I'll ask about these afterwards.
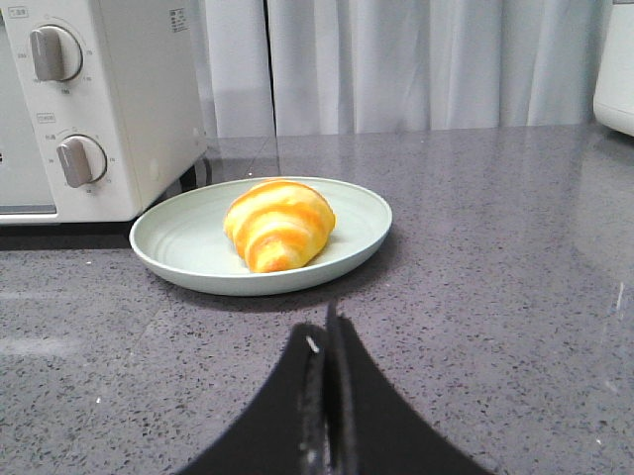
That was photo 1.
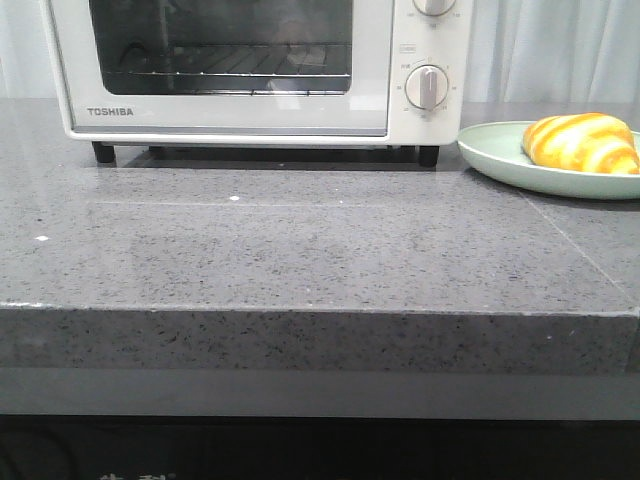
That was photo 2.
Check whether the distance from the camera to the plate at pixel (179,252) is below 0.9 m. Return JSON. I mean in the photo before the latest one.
{"result": true}
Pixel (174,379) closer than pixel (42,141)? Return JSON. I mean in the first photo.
{"result": true}
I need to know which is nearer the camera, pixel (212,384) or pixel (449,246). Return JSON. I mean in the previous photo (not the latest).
{"result": "pixel (212,384)"}
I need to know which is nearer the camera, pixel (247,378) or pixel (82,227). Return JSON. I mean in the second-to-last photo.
{"result": "pixel (247,378)"}
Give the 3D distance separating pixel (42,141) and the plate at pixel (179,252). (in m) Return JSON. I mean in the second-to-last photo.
{"result_m": 0.127}
